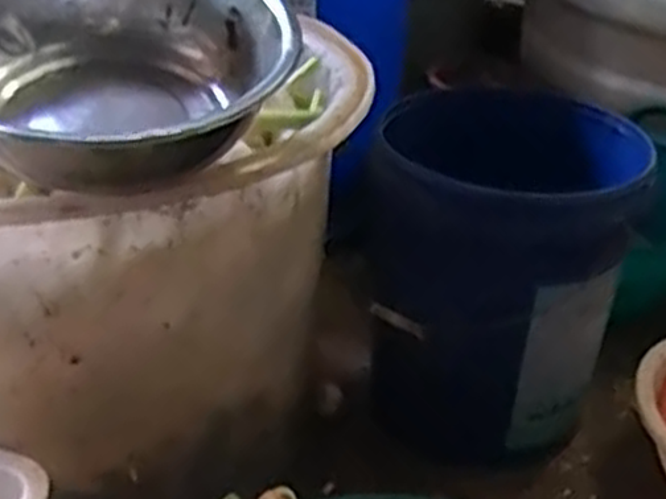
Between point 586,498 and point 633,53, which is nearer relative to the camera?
point 586,498

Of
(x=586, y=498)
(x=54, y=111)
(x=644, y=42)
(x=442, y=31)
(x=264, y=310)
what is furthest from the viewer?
(x=442, y=31)

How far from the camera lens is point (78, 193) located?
0.699 metres

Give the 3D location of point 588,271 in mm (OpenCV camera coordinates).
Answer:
(260, 22, 944)

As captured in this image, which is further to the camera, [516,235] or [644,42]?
[644,42]

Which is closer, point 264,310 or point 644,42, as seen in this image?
point 264,310

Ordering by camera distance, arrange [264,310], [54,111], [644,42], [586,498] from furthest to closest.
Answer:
1. [644,42]
2. [586,498]
3. [264,310]
4. [54,111]

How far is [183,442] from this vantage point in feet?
2.964

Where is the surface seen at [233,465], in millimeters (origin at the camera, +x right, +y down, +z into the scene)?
(-100, 218, 950)

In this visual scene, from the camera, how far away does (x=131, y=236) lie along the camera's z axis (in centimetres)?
76.9

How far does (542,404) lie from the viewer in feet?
3.431

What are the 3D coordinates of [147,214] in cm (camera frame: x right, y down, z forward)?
(-15.0, -2.8, 76.4)

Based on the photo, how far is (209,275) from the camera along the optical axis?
0.835 meters

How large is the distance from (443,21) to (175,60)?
1296 millimetres

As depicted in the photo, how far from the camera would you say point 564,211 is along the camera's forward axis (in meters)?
0.900

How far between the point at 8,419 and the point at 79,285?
0.547 ft

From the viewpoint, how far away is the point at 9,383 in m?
0.830

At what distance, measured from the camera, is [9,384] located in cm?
83.0

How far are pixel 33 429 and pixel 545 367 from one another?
529 millimetres

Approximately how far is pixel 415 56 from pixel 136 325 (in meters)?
1.330

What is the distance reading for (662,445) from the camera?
0.993 meters

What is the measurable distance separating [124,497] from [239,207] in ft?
1.014

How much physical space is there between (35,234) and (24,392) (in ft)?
0.580
